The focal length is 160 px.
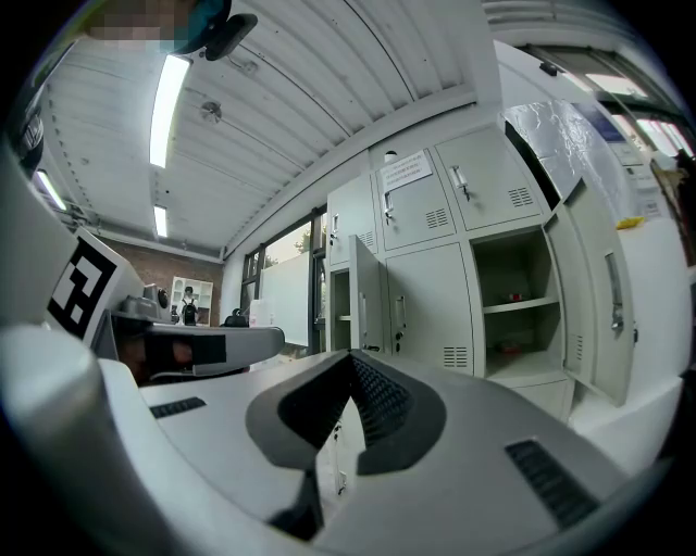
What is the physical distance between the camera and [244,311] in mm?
3498

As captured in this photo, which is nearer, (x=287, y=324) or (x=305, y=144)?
(x=305, y=144)

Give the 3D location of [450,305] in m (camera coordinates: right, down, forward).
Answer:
(0.304, 0.104, 0.450)

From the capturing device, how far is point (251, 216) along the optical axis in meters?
2.797

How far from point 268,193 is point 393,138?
1962 mm

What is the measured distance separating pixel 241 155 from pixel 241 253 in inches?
112.63

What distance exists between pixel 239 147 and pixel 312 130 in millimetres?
880

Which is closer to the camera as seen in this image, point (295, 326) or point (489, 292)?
point (489, 292)

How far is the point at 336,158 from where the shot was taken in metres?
1.572

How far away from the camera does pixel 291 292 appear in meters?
2.294

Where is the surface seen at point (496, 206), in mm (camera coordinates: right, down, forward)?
(461, -206, 398)

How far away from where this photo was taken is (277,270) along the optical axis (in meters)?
2.693

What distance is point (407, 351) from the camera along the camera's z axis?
502 mm

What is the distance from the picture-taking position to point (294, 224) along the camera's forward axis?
2598mm

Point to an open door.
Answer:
[604, 299]

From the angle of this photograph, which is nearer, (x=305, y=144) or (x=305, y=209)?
(x=305, y=144)

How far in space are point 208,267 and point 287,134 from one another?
168.76 inches

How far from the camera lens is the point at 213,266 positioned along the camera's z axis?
3.838 m
